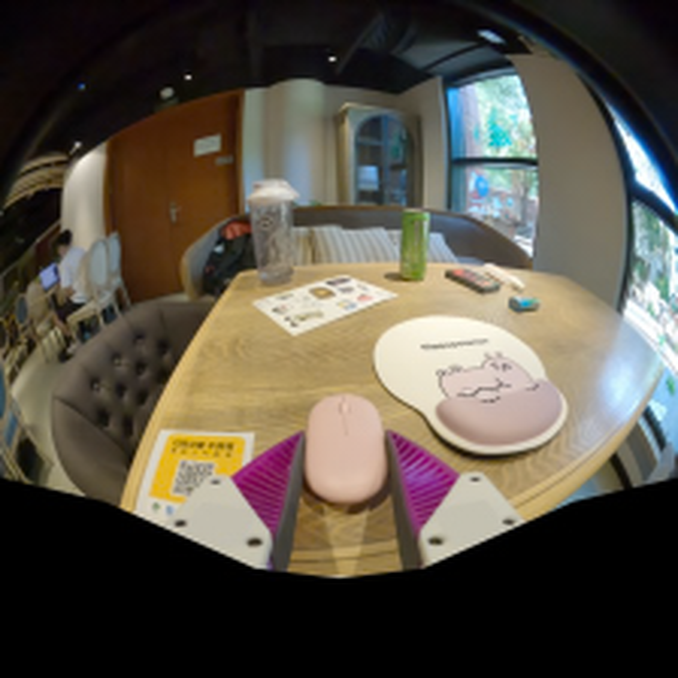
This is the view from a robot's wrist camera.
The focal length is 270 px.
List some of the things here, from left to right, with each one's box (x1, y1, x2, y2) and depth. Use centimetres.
yellow QR code card: [136, 430, 254, 524], 17.5 cm
clear plastic tumbler: [248, 179, 300, 285], 42.5 cm
white sticker sheet: [254, 275, 397, 336], 41.9 cm
striped cushion: [291, 227, 315, 266], 132.1 cm
striped cushion: [312, 227, 400, 263], 128.6 cm
mouse pad: [375, 315, 566, 454], 24.8 cm
striped cushion: [387, 230, 457, 263], 130.2 cm
green can: [400, 209, 430, 281], 47.4 cm
black rectangular device: [445, 266, 499, 294], 49.8 cm
white stick: [484, 263, 524, 291], 59.6 cm

